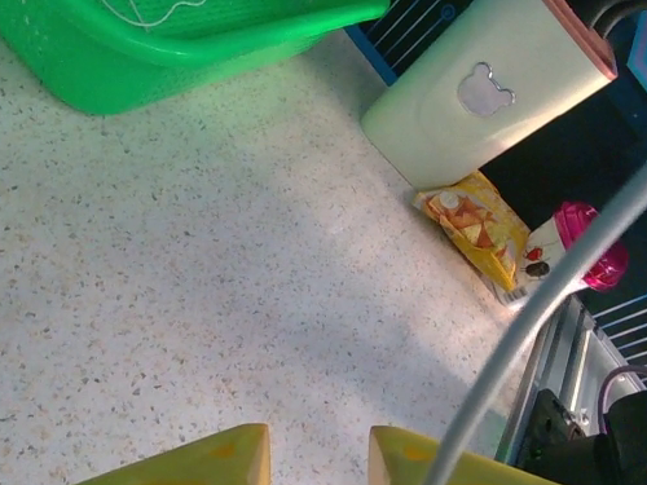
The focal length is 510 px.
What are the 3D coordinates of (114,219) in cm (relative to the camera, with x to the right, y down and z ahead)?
(-12.5, -1.4, 30.0)

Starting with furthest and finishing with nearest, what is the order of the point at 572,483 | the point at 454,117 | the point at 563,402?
the point at 563,402 > the point at 454,117 > the point at 572,483

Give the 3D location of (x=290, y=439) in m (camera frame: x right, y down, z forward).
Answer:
(-0.020, 0.120, 0.300)

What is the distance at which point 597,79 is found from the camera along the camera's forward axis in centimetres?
42.4

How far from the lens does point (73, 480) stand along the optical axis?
219mm

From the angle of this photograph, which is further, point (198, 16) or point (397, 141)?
point (397, 141)

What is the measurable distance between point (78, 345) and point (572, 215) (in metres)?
0.450

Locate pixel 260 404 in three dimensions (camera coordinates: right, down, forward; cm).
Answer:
(-3.8, 9.8, 29.9)

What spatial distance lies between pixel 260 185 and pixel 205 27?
0.157m

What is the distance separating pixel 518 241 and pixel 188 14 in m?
0.378

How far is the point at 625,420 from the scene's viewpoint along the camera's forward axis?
358 mm

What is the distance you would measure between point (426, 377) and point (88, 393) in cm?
26.1

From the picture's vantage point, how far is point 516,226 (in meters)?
0.529

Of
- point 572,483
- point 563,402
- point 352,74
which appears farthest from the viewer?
point 352,74

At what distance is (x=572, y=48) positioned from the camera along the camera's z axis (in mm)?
414

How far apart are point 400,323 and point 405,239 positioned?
97 millimetres

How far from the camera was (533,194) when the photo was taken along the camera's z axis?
0.650 metres

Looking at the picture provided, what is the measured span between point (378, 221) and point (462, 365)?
0.491 feet

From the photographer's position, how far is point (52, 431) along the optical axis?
0.734ft

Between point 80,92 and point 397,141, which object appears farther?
point 397,141

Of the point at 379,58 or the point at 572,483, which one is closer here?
the point at 572,483

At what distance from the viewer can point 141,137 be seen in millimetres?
344

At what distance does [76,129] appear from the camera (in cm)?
31.4
